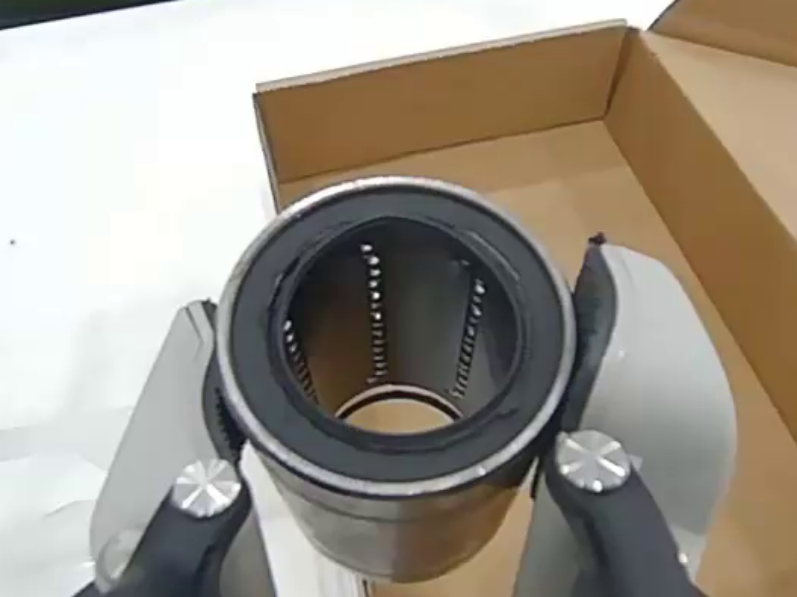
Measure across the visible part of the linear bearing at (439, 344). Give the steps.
Actual size: about 5.2 cm
Edges: (261, 455), (557, 272)
Size in pixels = sqrt((557 - 261)^2 + (455 - 272)^2) = 348 px
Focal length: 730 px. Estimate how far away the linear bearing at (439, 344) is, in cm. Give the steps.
Distance from the camera = focal length * actual size / size in pixels = 730 * 5.2 / 348 = 10.9 cm
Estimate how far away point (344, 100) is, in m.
0.38
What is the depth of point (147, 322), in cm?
36.5
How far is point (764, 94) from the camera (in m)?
0.39
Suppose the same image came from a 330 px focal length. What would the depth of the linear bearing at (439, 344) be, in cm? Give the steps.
Distance from the camera = focal length * actual size / size in pixels = 330 * 5.2 / 348 = 4.9 cm
